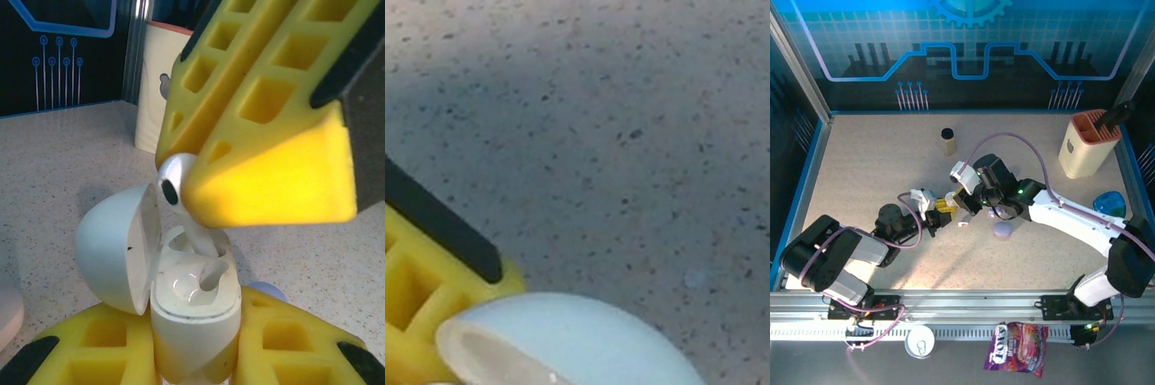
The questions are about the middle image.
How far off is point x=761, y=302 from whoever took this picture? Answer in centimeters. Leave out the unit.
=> 27.9
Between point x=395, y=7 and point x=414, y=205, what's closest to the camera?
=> point x=414, y=205
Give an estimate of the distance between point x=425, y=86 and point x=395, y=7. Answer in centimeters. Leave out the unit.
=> 4.6
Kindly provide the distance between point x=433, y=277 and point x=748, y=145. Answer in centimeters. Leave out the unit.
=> 20.6
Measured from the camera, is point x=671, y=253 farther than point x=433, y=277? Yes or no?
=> Yes
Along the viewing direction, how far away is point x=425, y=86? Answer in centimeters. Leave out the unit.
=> 33.0
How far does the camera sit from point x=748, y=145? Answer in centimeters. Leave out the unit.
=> 30.5
